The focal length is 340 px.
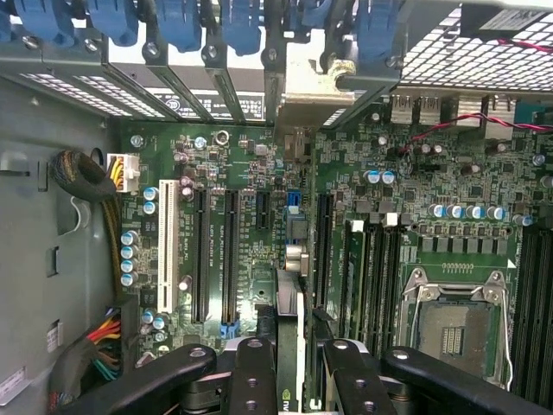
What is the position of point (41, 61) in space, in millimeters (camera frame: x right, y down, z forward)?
(-80, -51, 114)

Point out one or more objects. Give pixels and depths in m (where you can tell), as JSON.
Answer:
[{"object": "gpu", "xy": [292, 303]}, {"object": "processor socket", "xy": [457, 324], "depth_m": 0.235}]

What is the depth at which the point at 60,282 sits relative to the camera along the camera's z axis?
0.577 ft

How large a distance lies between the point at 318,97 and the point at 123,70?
7.3 cm

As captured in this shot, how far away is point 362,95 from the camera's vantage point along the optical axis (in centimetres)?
13.8

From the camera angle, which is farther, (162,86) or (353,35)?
(162,86)

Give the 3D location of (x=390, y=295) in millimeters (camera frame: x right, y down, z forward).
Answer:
(78, 57, 233)

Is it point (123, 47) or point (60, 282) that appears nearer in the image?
point (123, 47)

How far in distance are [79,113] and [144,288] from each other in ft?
0.378

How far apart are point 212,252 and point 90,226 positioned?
7.6 cm

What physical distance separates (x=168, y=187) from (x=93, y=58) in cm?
10.7

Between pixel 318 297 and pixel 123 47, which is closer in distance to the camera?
pixel 123 47

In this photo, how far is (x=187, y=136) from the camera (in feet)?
0.734

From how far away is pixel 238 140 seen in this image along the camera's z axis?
0.225m

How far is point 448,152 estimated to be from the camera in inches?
8.97

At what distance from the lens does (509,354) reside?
0.238 metres

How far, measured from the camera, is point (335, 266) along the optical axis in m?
0.231

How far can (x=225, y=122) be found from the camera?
0.722ft
